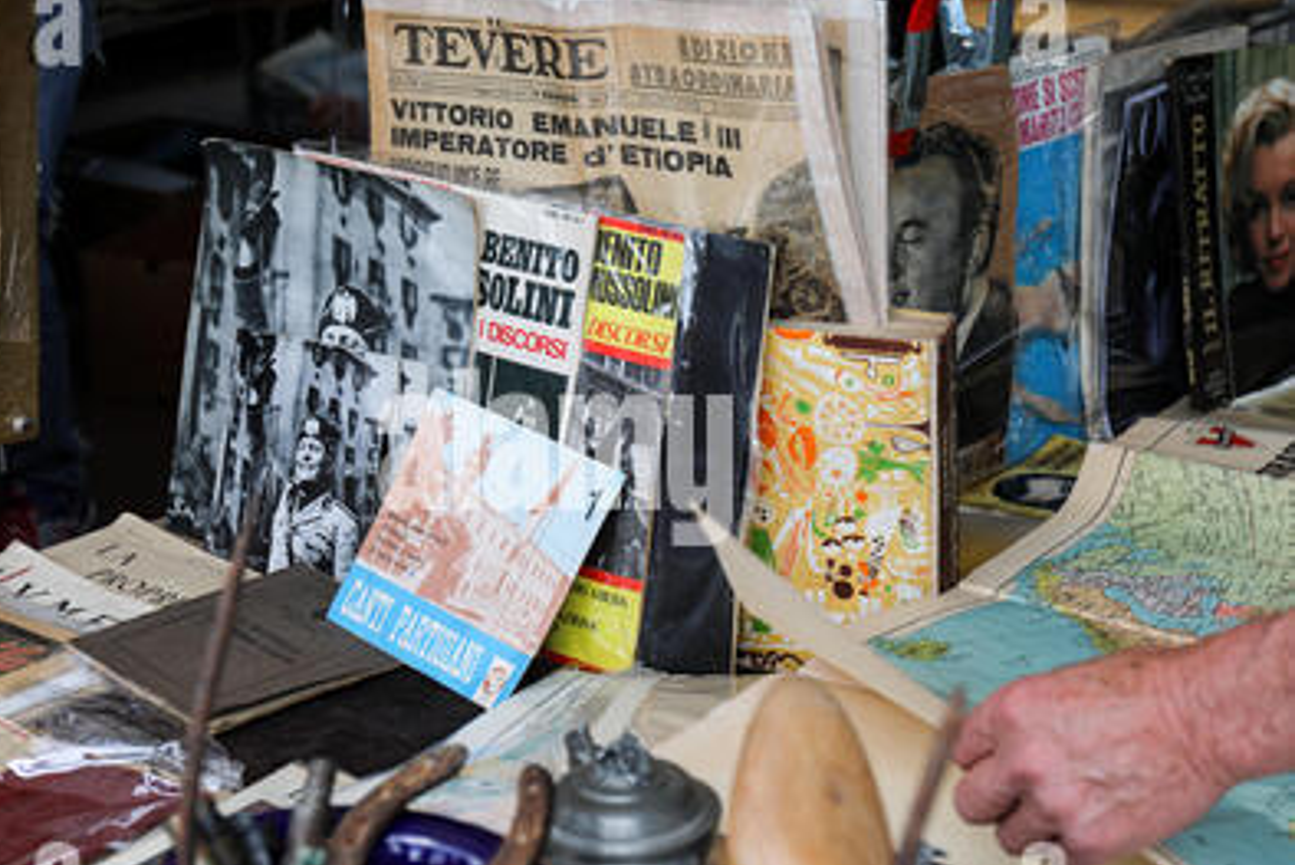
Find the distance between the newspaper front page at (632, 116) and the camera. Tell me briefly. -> The depth of the newspaper front page at (632, 116) is 6.3 feet.
